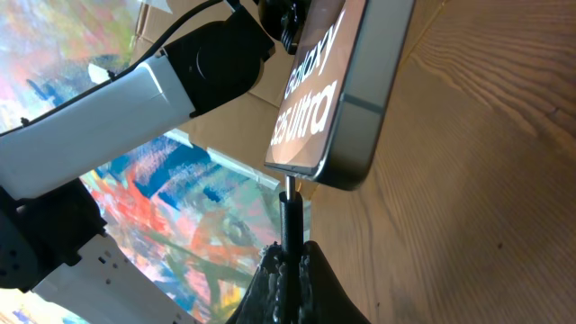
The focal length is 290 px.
**Question:** Identify whichever of the spot at (264, 35) and the spot at (395, 240) lies farther from the camera.
**Answer:** spot at (395, 240)

**Question:** Give me the depth of the spot at (202, 286). (Unit: cm) Just the number.
**Answer:** 112.8

**Question:** Which sits further from the lens, the spot at (42, 219) or the spot at (184, 287)?
**Answer:** spot at (184, 287)

**Question:** Find the depth of the spot at (439, 118). (Unit: cm) Just the number.
**Answer:** 42.5

**Question:** Let me check the distance from the spot at (88, 161) to the spot at (395, 240). (Unit: cm) Just the number.
**Answer:** 36.0

